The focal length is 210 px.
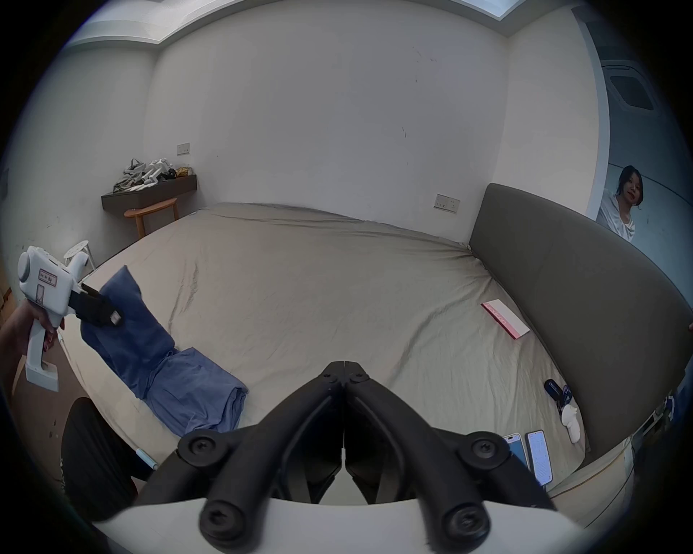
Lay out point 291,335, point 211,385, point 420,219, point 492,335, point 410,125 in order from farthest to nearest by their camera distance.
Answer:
point 420,219
point 410,125
point 492,335
point 291,335
point 211,385

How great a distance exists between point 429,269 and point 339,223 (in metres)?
0.629

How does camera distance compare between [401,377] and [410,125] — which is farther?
[410,125]

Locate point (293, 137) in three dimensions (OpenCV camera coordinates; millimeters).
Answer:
(-355, -943, 1145)

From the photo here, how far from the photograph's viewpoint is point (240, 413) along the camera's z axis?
0.292 metres

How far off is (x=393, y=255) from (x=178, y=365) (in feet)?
3.063

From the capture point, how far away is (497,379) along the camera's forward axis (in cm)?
41.8

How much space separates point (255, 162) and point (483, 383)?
173.6 cm

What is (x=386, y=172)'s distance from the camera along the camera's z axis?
1.212m

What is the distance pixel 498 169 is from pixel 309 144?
129.6cm

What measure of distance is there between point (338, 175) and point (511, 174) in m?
1.131

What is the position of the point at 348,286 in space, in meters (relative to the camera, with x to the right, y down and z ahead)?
(0.006, 0.032, 0.692)

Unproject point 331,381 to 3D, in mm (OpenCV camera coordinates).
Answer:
(-7, 48, 87)

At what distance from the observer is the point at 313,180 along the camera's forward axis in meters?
1.293

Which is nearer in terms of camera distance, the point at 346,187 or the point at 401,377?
the point at 401,377

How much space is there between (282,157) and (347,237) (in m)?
0.784

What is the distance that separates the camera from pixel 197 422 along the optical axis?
0.237 metres

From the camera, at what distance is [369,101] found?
97.4 cm

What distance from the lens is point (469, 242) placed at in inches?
51.01

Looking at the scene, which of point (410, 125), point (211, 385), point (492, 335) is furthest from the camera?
point (410, 125)

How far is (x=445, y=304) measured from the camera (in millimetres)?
683

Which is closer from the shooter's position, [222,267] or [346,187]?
[222,267]

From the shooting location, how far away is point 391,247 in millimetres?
1041
